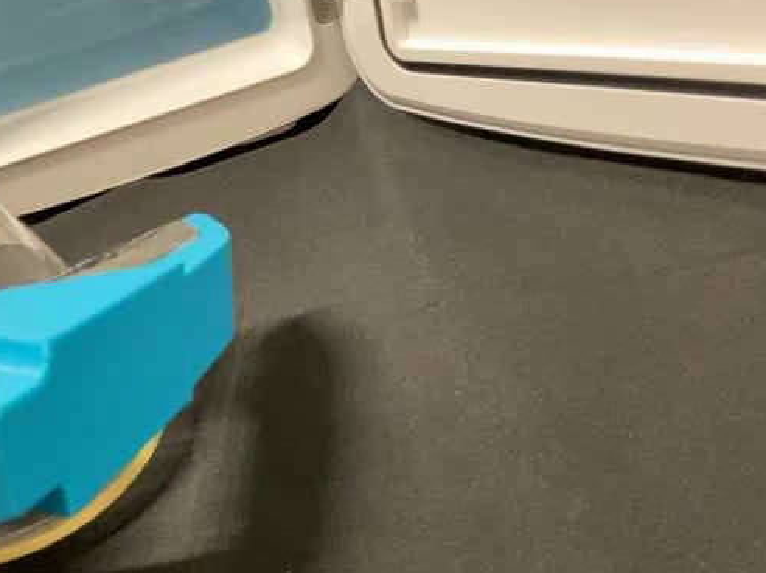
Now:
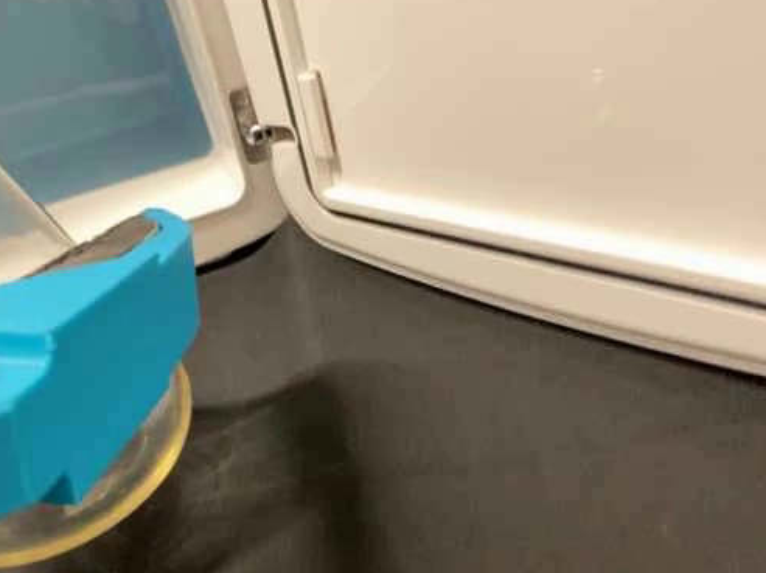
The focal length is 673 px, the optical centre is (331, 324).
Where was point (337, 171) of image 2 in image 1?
[414, 17]
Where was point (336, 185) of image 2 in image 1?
[411, 33]
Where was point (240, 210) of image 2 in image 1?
[306, 74]
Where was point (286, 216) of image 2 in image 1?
[355, 79]
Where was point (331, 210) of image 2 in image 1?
[406, 63]
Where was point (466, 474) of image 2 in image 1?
[565, 287]
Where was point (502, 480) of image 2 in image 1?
[603, 290]
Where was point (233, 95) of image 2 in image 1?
out of view
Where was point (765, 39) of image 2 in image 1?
out of view
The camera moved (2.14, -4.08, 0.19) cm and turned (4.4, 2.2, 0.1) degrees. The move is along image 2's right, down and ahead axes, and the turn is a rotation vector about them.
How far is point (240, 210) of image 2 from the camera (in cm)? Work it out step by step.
Match in image 1: (306, 74)
Lens distortion: small
With the camera's turn undone = (306, 74) rotated by (-4.4, -2.2, -0.1) degrees = (281, 131)
Parallax in y = 131 - 210 = -79 px
Pixels from centre = 131 - 324 = -193 px
Depth = (focal length · move down - pixels from centre · move ahead) / parallax = (673 · (-4.08) - (-193) · 0.19) / (-79) = (-2745.84 - (-36.67)) / (-79) = -2709.17 / (-79) = 34.3 cm
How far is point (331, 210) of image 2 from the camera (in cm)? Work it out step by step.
Match in image 1: (406, 63)
Lens distortion: small
With the camera's turn undone = (406, 63) rotated by (-4.4, -2.2, -0.1) degrees = (378, 122)
Parallax in y = 122 - 210 = -88 px
Pixels from centre = 122 - 324 = -202 px
Depth = (focal length · move down - pixels from centre · move ahead) / parallax = (673 · (-4.08) - (-202) · 0.19) / (-88) = (-2745.84 - (-38.38)) / (-88) = -2707.46 / (-88) = 30.8 cm
